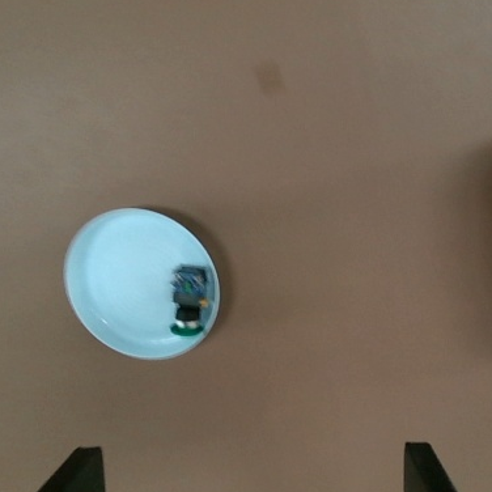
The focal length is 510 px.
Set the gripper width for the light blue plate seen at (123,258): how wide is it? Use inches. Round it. 7
